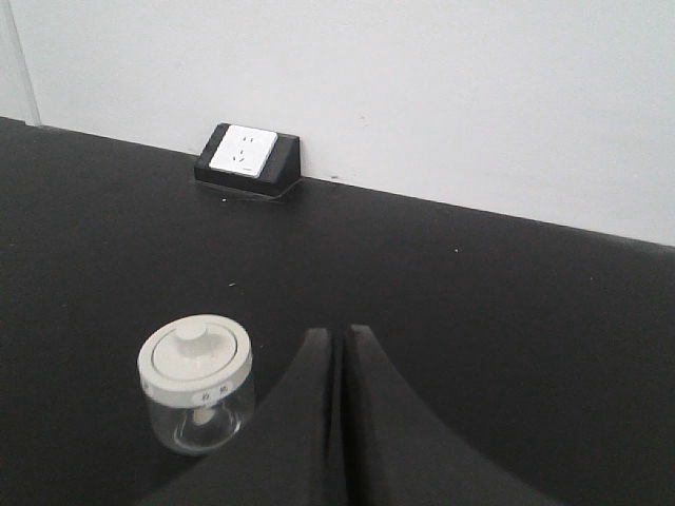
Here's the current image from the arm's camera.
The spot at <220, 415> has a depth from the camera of 37.4cm.
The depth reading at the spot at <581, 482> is 38.5cm.
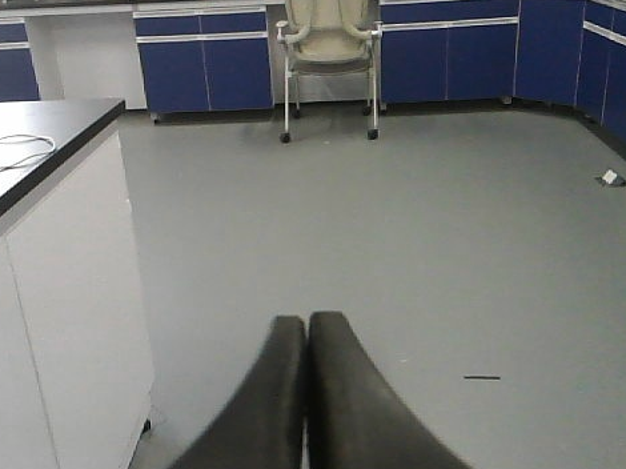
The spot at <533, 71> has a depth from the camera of 379.8cm.
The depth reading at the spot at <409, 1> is 371.6cm.
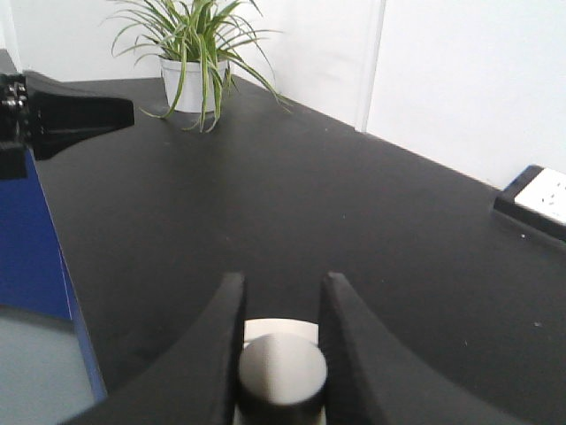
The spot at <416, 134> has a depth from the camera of 97.1cm.
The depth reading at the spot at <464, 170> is 88.3cm.
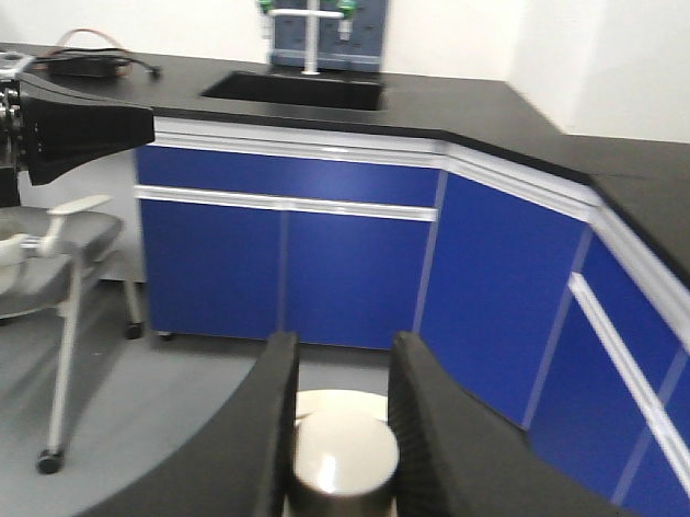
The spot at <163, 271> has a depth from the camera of 153.7cm.
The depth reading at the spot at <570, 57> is 133.2cm.
